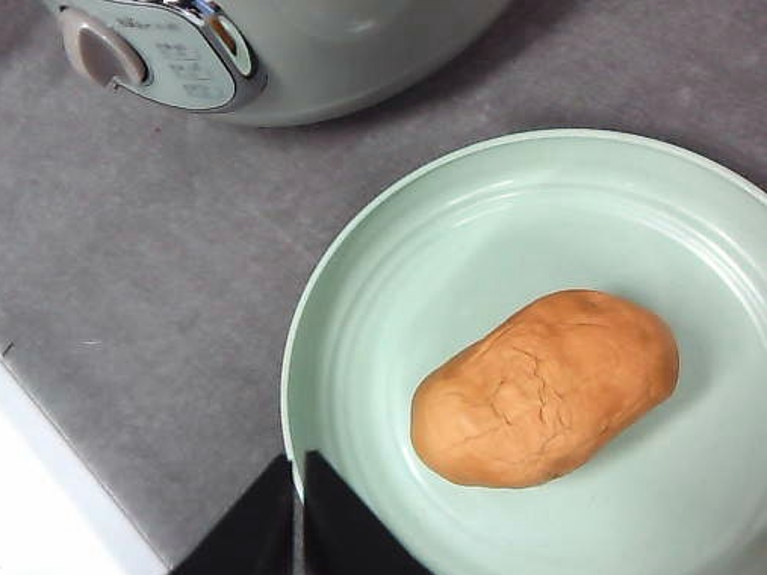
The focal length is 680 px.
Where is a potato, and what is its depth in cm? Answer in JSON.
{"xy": [519, 409], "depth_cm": 21.9}
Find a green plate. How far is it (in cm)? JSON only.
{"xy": [631, 560], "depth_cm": 24.1}
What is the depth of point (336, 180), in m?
0.325
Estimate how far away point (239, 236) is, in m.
0.335
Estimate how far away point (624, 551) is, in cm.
24.2
